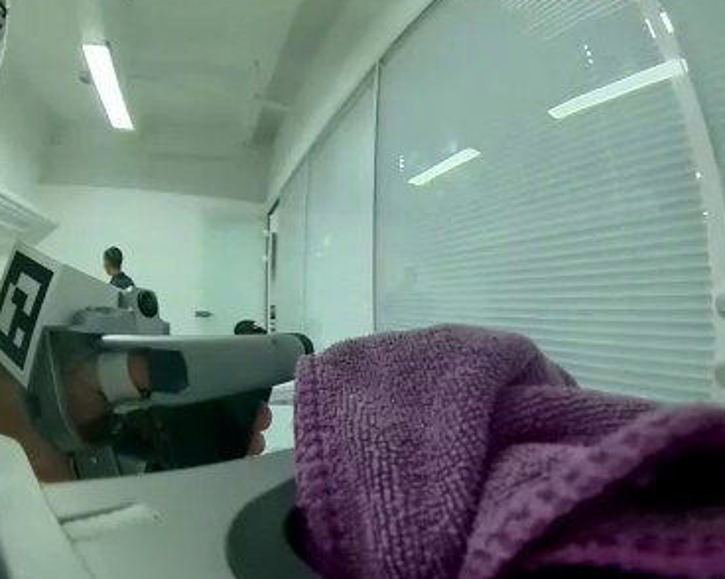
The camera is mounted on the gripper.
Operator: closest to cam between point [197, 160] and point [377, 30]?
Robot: Point [377, 30].
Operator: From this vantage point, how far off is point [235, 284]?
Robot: About 13.3 feet.
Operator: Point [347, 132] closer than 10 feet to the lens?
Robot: Yes.
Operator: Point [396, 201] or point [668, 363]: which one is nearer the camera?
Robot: Point [668, 363].
